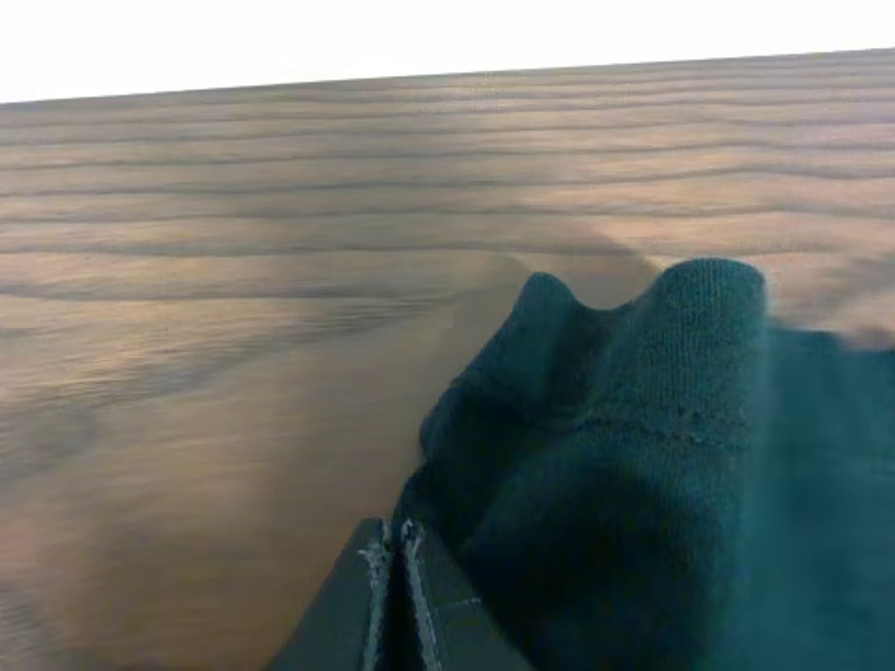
Estimate the straight-line distance from the gripper tips to the black fabric located at x=813, y=543.
[A] 3.9 cm
[B] 7.5 cm
[B]
